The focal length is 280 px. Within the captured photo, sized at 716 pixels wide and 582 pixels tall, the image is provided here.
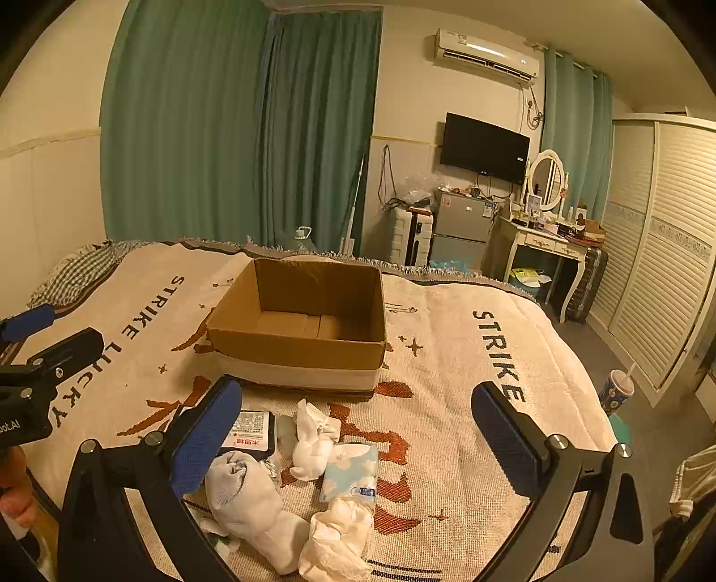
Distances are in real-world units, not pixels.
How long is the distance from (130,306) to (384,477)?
0.62 meters

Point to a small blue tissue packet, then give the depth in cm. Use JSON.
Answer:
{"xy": [351, 468], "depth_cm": 23.8}

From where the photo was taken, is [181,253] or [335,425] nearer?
[335,425]

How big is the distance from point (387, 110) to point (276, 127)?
3.014 ft

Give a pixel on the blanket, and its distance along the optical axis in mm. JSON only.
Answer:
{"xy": [448, 358], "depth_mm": 431}

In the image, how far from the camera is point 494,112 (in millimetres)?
1621

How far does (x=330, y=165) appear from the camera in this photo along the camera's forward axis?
6.769ft

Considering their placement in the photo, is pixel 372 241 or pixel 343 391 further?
pixel 372 241

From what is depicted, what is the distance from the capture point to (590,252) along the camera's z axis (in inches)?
62.58

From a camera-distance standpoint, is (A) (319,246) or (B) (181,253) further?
(A) (319,246)

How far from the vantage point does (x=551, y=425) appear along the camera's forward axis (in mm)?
304

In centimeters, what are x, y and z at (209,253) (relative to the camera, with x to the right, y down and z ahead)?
(-41.6, -13.4, 69.1)

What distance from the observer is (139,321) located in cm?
44.6

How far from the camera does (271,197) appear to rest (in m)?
2.18

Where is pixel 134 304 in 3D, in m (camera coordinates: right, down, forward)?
(-0.513, 0.008, 0.485)

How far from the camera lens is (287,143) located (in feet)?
6.50

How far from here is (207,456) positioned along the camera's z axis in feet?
0.24

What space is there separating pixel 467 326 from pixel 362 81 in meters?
2.19

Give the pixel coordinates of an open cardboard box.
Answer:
(300,329)

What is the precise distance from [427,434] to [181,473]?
1.042 feet
